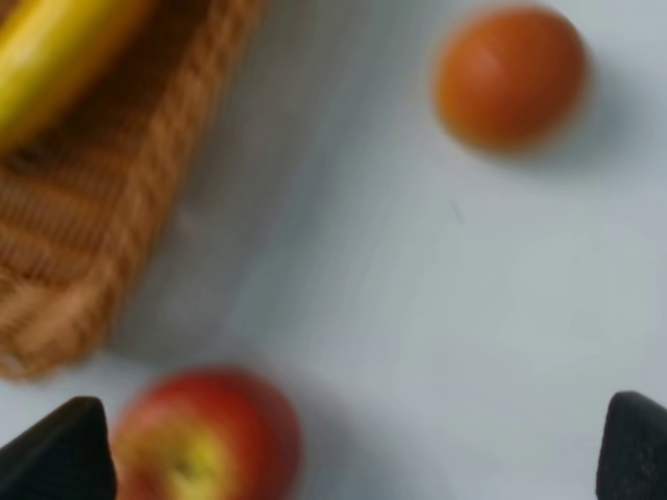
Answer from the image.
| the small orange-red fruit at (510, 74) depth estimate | 26.6 cm |
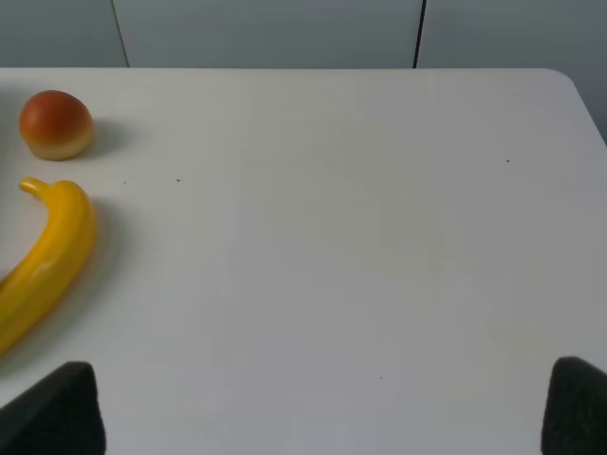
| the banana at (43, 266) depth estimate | 42.8 cm |
